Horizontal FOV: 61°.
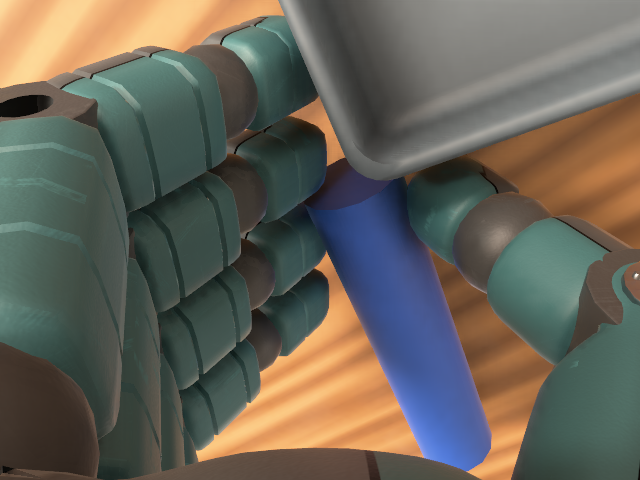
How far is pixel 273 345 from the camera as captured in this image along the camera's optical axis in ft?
0.572

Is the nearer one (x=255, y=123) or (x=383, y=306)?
(x=255, y=123)

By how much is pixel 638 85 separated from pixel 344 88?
63mm

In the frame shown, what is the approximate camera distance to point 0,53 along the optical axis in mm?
197

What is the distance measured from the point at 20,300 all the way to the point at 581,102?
11.1cm

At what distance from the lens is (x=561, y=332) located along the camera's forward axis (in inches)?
4.70

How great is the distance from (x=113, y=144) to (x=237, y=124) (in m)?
0.034

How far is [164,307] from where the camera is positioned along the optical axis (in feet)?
0.410

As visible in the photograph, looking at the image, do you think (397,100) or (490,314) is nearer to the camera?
(397,100)

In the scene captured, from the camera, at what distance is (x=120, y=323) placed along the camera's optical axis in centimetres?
7.9

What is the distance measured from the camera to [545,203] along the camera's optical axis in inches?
8.00

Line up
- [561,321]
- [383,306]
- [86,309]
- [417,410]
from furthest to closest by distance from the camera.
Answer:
[417,410] > [383,306] > [561,321] > [86,309]

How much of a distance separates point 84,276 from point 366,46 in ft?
0.356

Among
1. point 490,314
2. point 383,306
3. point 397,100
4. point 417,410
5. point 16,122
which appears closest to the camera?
point 16,122

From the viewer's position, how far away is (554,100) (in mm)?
118

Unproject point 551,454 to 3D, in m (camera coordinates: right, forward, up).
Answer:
(0.037, 0.087, -0.035)

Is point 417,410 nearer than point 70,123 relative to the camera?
No

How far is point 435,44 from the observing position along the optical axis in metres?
0.144

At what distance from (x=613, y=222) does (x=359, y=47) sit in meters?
0.124

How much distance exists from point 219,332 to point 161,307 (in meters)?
0.024

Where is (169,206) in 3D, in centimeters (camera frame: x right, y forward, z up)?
(-3.3, 12.0, 0.7)

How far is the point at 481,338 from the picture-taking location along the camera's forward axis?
0.807 feet

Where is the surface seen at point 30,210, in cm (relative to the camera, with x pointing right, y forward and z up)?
(-3.5, 6.5, 0.4)
